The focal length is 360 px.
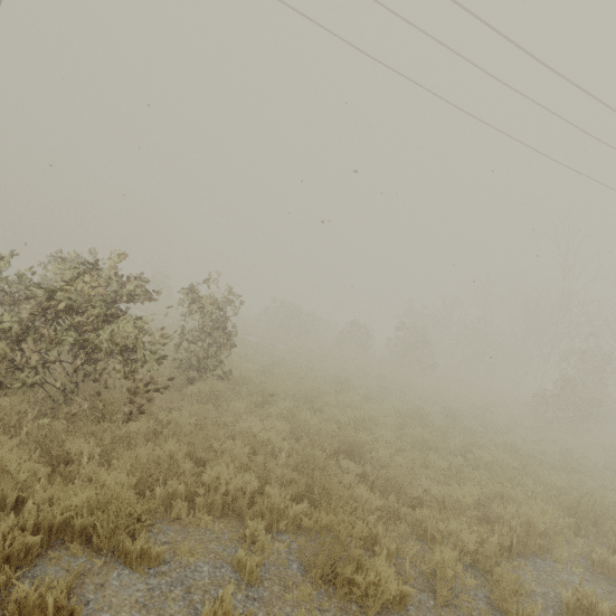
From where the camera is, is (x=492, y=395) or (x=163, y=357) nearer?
(x=163, y=357)

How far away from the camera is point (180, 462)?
197 inches

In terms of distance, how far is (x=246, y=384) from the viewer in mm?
10274

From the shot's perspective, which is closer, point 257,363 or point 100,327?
point 100,327

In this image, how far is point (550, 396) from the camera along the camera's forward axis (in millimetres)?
17710

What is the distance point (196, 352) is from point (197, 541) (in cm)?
600

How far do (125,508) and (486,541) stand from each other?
456 cm

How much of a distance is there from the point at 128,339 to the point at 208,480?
111 inches

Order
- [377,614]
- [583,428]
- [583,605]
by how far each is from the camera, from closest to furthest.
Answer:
[377,614], [583,605], [583,428]

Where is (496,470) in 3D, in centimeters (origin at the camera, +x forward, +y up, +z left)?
(815, -373, -430)

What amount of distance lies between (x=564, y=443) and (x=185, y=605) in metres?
15.3

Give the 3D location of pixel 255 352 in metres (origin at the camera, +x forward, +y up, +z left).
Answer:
(16.53, -2.14, 2.46)

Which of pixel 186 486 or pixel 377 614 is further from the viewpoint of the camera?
pixel 186 486

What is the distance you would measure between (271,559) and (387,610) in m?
1.31

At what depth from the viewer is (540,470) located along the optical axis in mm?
8659

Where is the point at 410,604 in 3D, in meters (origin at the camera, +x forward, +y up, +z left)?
(3.82, -3.23, -1.11)

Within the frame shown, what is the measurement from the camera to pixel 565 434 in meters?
14.2

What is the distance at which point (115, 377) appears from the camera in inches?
333

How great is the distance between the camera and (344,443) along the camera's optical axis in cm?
703

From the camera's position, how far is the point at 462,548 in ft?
15.4

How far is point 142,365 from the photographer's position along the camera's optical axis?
6.94 meters

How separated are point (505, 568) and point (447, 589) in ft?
4.04

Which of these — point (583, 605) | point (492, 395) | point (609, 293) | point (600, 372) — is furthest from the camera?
point (609, 293)
